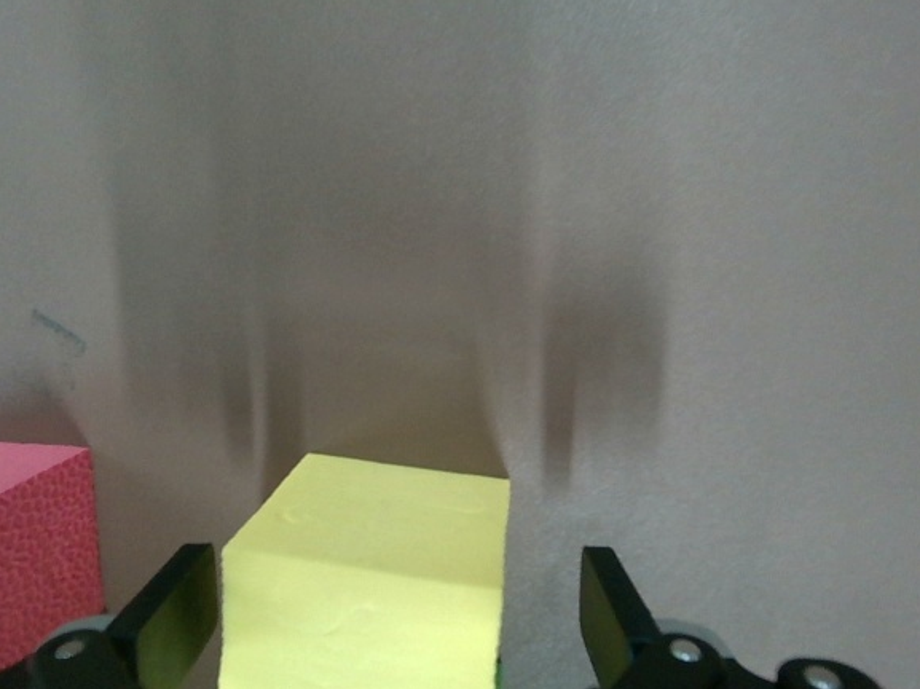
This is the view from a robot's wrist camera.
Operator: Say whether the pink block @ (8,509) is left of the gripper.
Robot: Yes.
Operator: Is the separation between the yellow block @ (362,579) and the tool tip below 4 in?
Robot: Yes.
